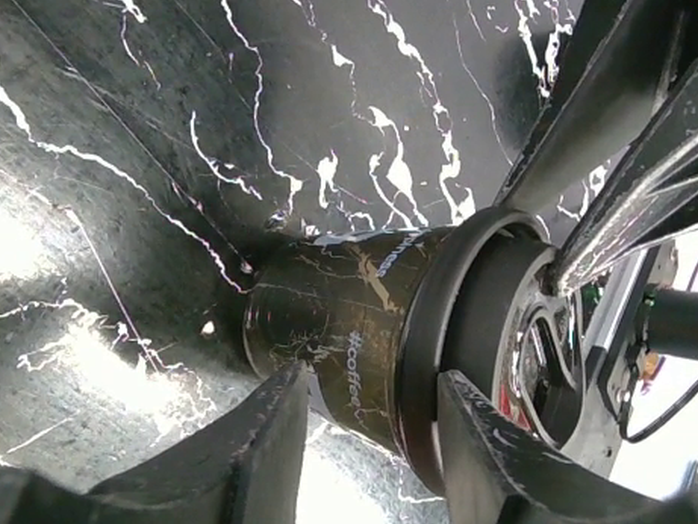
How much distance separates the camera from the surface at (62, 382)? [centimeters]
18.2 cm
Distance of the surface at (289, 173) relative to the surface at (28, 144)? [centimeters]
9.5 cm
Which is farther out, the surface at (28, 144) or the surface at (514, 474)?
the surface at (28, 144)
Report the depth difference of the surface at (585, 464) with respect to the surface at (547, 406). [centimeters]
30.4 cm
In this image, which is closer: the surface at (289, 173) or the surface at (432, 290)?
the surface at (432, 290)
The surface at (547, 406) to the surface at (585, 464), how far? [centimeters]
35.9 cm
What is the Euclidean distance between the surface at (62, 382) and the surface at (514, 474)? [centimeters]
15.1 cm
